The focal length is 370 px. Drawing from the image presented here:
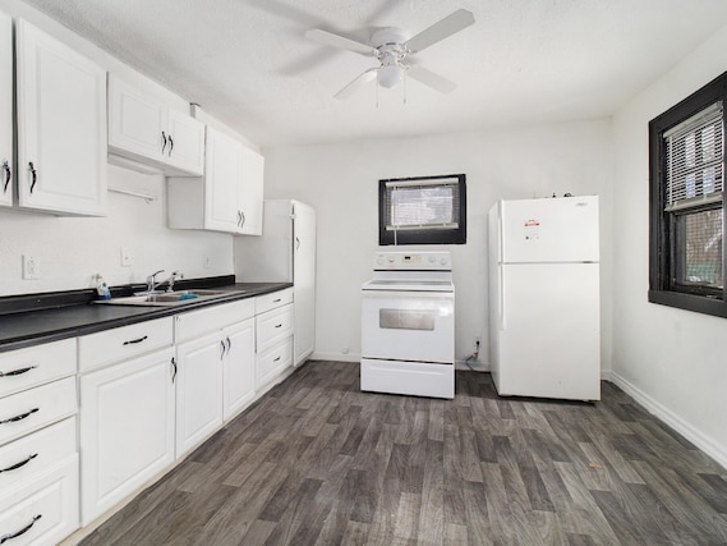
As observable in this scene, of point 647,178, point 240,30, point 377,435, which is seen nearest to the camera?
point 240,30

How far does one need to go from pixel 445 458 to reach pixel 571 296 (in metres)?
1.66

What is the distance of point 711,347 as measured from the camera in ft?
7.41

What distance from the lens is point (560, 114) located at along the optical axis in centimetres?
343

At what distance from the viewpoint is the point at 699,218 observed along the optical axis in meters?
2.50

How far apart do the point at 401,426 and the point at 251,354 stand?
1.19m

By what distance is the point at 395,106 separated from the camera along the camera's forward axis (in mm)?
3158

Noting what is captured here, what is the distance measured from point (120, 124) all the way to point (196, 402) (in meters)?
1.60

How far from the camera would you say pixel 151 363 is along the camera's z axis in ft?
5.76

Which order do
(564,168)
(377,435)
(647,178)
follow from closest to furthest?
(377,435), (647,178), (564,168)

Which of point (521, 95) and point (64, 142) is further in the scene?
point (521, 95)

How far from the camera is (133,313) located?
5.57ft

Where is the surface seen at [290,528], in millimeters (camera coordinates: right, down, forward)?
(-311, 1082, 1567)

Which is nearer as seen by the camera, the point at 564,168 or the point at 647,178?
the point at 647,178

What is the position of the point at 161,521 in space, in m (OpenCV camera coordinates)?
(-0.88, 1.08, 1.59)

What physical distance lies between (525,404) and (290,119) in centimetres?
315

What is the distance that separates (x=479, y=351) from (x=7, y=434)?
3.54 meters

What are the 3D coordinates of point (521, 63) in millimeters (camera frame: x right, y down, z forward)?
(1038, -1381, 2502)

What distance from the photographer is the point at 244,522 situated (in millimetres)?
1598

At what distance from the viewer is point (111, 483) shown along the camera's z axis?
5.05ft

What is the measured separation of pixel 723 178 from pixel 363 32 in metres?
2.19

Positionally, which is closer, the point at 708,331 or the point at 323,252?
the point at 708,331

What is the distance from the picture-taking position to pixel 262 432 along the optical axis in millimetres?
2420
